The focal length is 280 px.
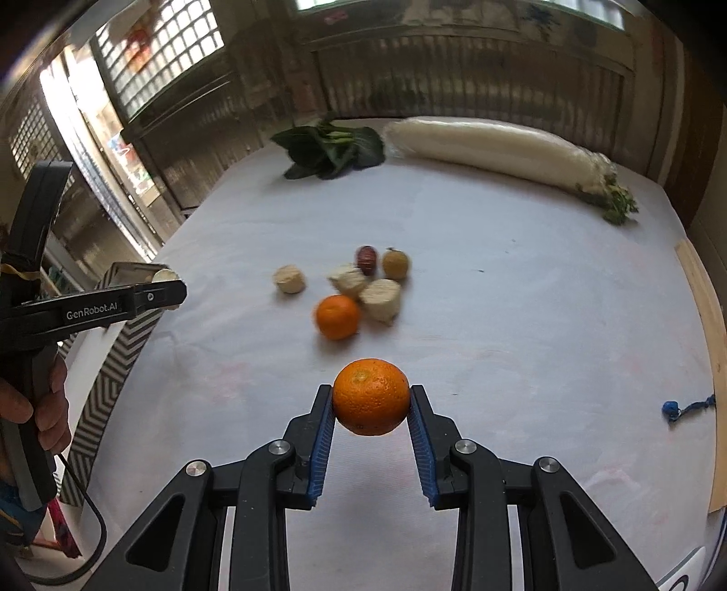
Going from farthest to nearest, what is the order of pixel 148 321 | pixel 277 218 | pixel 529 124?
pixel 529 124 > pixel 277 218 > pixel 148 321

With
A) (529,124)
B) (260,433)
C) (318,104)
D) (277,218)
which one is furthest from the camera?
(318,104)

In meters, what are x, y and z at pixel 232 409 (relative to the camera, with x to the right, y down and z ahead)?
(-0.101, 0.065, 0.188)

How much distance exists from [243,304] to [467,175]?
0.30 meters

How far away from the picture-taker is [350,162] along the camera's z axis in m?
0.35

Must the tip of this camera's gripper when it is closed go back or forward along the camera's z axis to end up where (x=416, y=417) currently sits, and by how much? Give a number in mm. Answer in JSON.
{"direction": "back", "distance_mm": 32}

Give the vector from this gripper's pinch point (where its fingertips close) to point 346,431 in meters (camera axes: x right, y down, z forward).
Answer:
(-0.013, 0.031, 0.037)

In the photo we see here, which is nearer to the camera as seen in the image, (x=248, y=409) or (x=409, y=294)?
(x=248, y=409)

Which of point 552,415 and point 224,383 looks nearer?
point 552,415

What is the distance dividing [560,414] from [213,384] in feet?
0.85

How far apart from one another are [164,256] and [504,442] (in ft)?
1.58

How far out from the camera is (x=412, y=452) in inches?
5.97

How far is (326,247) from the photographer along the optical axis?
0.869 feet

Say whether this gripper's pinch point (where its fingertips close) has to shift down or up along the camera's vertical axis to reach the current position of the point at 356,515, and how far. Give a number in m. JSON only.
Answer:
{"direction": "down", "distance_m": 0.076}

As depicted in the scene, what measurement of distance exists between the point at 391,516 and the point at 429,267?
7.33 inches

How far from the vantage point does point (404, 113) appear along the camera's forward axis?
1.460 feet

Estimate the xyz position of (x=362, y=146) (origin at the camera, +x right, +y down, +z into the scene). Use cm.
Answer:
(-0.5, -25.2, 34.3)

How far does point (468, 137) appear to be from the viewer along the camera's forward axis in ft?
0.88

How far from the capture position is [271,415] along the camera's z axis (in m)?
0.18

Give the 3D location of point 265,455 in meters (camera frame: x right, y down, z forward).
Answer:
(-0.030, 0.039, 0.072)

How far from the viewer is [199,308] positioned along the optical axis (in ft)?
0.84

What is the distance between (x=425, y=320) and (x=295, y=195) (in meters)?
0.26

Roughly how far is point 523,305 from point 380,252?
0.13m

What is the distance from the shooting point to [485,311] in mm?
193

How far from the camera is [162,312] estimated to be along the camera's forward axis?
269 millimetres

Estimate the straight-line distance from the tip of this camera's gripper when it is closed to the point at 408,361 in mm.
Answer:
63

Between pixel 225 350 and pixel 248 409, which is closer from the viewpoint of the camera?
pixel 248 409
